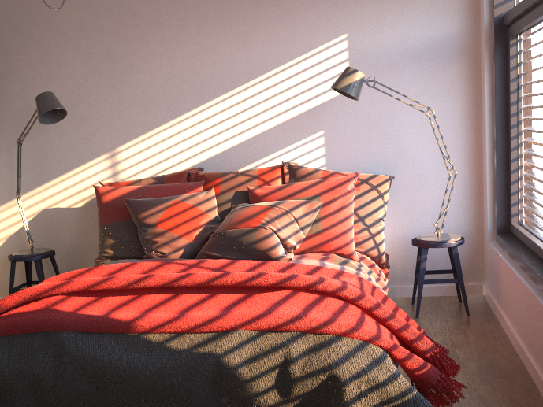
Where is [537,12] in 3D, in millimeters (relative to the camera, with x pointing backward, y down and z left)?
(-3615, -965, -1347)

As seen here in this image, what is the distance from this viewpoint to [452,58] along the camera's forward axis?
188 inches

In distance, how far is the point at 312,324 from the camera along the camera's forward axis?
2852mm

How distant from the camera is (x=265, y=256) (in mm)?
3943

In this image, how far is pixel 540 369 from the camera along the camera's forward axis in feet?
10.5

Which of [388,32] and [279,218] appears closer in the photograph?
[279,218]

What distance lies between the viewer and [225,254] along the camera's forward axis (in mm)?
4070

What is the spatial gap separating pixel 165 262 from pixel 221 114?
179 centimetres

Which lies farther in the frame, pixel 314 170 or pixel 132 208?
pixel 314 170

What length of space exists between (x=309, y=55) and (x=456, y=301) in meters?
1.99

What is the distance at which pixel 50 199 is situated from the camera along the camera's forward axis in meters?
5.34

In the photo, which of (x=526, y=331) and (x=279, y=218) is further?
(x=279, y=218)

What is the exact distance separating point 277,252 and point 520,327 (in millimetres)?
1362

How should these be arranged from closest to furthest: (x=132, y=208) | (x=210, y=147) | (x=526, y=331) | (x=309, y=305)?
(x=309, y=305)
(x=526, y=331)
(x=132, y=208)
(x=210, y=147)

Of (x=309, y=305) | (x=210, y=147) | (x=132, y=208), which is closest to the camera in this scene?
(x=309, y=305)

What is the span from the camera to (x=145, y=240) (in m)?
4.34

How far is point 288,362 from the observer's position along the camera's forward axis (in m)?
2.79

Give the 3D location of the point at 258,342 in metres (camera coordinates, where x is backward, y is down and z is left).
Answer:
(-2.87, 0.58, 0.05)

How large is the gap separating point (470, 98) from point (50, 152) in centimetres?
308

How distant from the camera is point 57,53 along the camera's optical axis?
5.19 meters

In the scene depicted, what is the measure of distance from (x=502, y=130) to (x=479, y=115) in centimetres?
29

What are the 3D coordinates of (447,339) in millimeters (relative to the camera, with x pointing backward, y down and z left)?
(-3987, 785, -1012)

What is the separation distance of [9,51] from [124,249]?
1908mm
